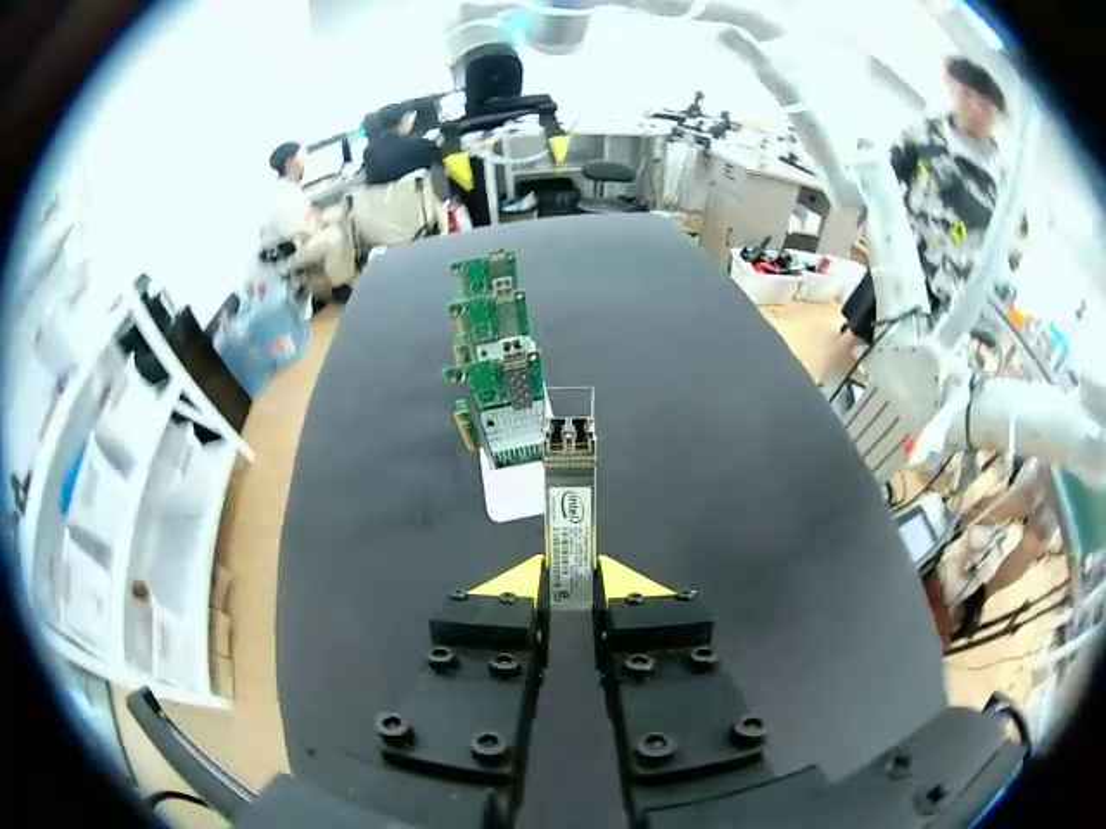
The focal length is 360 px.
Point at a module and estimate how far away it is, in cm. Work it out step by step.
Pixel: (502, 367)
Edge pixels: (447, 370), (540, 352)
Span in the image = sqrt((540 - 447)^2 + (370 - 352)^2) = 95 px
Physical span ≈ 6.2 cm
Distance from the camera = focal length * physical span / span in the image = 360 * 6.2 / 95 = 23.5 cm
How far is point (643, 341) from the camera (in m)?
0.46
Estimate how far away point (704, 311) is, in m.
0.50
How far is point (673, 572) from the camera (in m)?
0.28
